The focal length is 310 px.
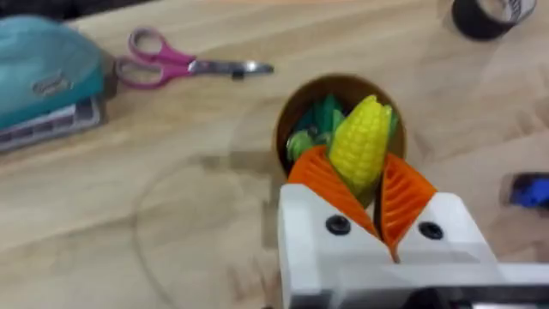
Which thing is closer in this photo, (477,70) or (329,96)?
(329,96)

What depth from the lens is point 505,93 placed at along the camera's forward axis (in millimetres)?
461

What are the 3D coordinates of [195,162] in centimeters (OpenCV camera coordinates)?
(-10.3, 0.7, 41.8)

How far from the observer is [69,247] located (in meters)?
0.384

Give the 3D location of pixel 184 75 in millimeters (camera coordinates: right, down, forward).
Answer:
(-126, -118, 448)

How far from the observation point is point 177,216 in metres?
0.399

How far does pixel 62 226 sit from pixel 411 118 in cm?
48.5

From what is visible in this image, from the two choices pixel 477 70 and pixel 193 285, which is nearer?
pixel 193 285

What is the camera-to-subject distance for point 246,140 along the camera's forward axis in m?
0.428

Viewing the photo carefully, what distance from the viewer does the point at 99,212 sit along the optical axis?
1.299 ft

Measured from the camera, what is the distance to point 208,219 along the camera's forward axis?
399 millimetres

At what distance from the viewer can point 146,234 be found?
1.285ft

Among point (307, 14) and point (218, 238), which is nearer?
point (218, 238)

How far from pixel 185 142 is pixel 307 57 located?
0.217 m

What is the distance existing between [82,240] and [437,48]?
56.2 cm

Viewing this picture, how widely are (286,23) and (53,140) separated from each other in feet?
1.206

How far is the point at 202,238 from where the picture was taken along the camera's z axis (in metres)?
0.393
